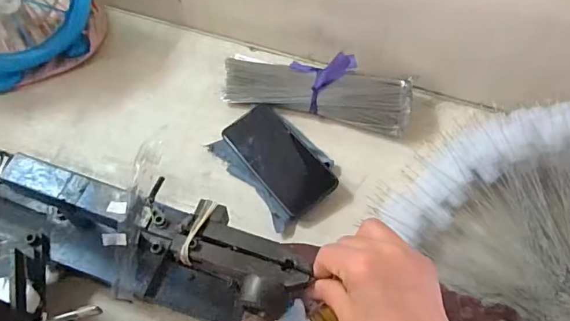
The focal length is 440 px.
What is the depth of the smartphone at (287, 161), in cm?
58.2
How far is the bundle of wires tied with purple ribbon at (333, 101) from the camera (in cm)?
60.7
